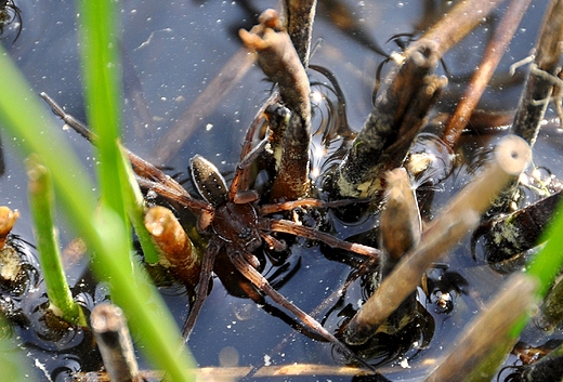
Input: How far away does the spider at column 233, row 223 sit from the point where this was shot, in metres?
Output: 0.157m.
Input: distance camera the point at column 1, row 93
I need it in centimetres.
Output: 9.0cm.
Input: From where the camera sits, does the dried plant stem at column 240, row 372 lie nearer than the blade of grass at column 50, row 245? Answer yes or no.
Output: No.
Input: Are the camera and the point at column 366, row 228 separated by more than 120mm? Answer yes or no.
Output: Yes.
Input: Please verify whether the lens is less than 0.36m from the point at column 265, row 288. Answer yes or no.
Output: Yes.
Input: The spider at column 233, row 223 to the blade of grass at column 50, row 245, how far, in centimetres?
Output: 4.3cm.
